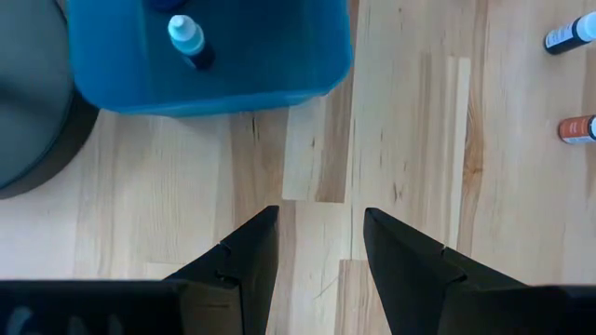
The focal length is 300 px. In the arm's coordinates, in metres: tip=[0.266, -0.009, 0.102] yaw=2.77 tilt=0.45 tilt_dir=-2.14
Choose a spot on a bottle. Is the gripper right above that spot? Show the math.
Bottle: pixel (574, 35)
Going straight down, the gripper lands at: (301, 211)
Gap right in the picture ≈ 0.187 m
Gap up in the picture ≈ 0.120 m
Picture right, in the arm's axes = (cos(yaw), sin(yaw)) = (cos(2.77), sin(2.77)) = (-0.932, 0.363)
Picture up, in the arm's axes = (-sin(yaw), cos(yaw)) = (-0.363, -0.932)
Move = gap right × picture right + gap up × picture up = 0.187 × (-0.932, 0.363) + 0.120 × (-0.363, -0.932) = (-0.218, -0.044) m
Goal = tip + move = (0.266, -0.009) + (-0.218, -0.044) = (0.048, -0.053) m
Distance to move = √((-0.218)² + (-0.044)²) = 0.222 m
Lined up (within 0.02 m)? 0.222 ≥ 0.02, so no
